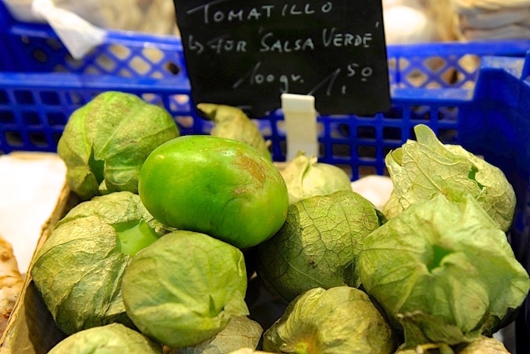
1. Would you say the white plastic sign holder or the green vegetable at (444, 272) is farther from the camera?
The white plastic sign holder
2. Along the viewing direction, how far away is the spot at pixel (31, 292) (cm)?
36.8 cm
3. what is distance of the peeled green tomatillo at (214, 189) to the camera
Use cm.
32.3 cm
